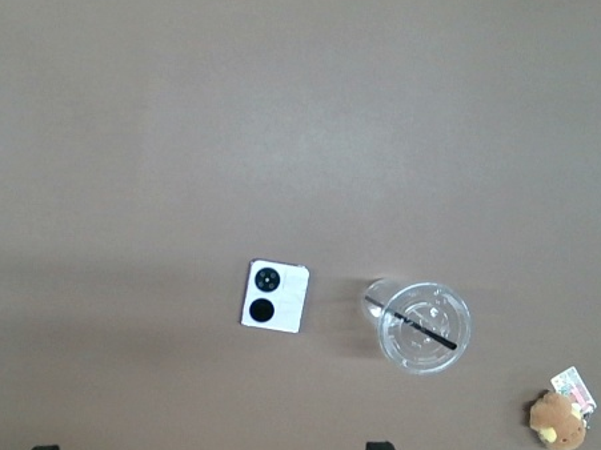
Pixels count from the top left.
If the fingers spread to 16 cm, is the phone narrow enough for them?
1) No 2) Yes
2) Yes
On screen, must the phone move down or up to reach the brown plush?
1) up 2) down
2) down
To place the phone at the brown plush, which direction across the image would it travel, left or right?
1) right 2) left
1) right
